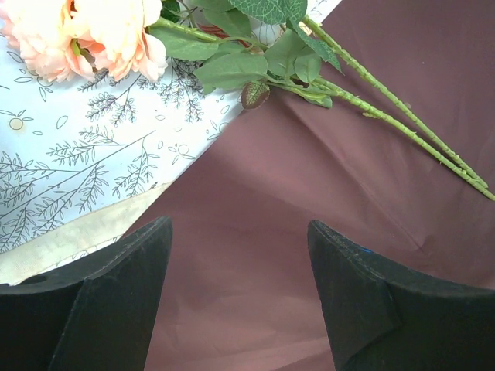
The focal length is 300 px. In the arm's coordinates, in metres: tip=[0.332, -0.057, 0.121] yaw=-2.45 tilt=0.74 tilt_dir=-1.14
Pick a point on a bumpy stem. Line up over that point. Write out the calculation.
Bumpy stem: at (313, 26)
Going straight down, the gripper lands at: (212, 190)
Error right in the picture ≈ 0.070 m
Error up in the picture ≈ 0.120 m
Picture right, in the arm's axes = (cos(yaw), sin(yaw)) = (cos(-2.45), sin(-2.45)) = (-0.770, -0.638)
Picture up, in the arm's axes = (-sin(yaw), cos(yaw)) = (0.638, -0.770)
Move = error right · picture right + error up · picture up = 0.070 · (-0.770, -0.638) + 0.120 · (0.638, -0.770) = (0.023, -0.137) m
New position = tip + move = (0.332, -0.057) + (0.023, -0.137) = (0.355, -0.194) m
Distance to move = √(0.023² + (-0.137)²) = 0.139 m
Already lined up (within 0.02 m)? 0.139 ≥ 0.02, so no
